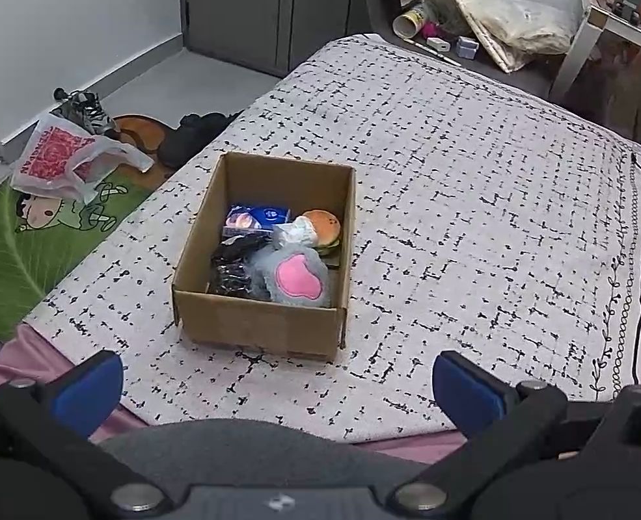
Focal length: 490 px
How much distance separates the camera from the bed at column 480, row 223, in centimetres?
The camera is 59.9 centimetres from the bed at column 480, row 223.
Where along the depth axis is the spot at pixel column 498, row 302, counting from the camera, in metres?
0.516 metres.
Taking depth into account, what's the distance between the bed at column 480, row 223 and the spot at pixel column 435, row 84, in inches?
Just about 14.2 inches.
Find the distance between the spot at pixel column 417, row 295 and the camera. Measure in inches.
About 20.6 inches from the camera.
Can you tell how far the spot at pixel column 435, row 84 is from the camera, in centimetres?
I'd say 83.4 centimetres.
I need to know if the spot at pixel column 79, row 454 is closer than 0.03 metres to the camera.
no
